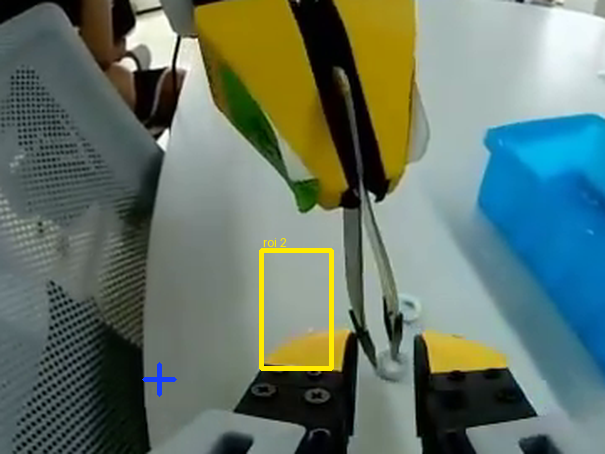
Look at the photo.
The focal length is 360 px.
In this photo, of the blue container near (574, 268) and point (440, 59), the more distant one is point (440, 59).
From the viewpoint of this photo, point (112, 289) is 19.3 cm away.
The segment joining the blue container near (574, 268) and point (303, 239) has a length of 14.3 cm.
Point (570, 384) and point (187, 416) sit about 17.4 cm from each other.
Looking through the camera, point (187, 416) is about 13.7 cm away.
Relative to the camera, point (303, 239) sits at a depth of 19.9 cm.
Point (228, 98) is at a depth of 8.0 cm.
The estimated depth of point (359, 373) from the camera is 14.6 cm.
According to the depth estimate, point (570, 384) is 12.0 cm from the camera.
